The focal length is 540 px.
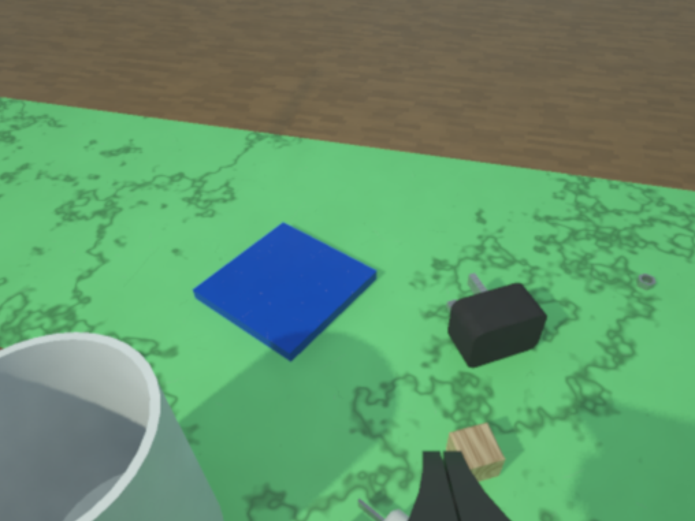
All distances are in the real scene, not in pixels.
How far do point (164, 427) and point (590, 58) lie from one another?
9.062ft

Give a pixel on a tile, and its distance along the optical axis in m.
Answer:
(286, 289), 0.335 m

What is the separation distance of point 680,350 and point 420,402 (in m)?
0.15

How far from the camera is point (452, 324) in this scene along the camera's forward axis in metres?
0.30

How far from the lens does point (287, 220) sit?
0.40 m

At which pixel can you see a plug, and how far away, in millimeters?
(494, 323), 278 millimeters

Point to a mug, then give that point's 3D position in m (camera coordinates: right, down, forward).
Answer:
(51, 468), at (-0.123, 0.086, 0.225)

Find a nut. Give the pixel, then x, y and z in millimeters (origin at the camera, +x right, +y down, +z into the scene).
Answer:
(645,279), at (191, 12, 340)

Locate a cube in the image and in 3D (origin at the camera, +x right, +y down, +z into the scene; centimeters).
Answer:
(478, 450), at (6.0, 8.7, 24.1)

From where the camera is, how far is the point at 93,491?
0.820ft

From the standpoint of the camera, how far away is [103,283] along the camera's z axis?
35.5cm

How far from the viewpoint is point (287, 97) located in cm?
226.4

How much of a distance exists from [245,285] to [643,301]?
0.813ft

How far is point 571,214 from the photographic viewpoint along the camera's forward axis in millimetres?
392

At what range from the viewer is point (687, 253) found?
358 mm

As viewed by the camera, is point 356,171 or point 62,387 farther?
point 356,171

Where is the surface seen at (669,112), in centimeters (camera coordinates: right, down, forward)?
(126.4, -57.9, 209.7)

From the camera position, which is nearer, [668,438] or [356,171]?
[668,438]

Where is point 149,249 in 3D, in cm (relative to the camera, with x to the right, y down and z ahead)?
(-13.6, -0.7, 37.8)

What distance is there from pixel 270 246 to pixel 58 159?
9.01 inches

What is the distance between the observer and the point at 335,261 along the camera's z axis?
0.35 metres
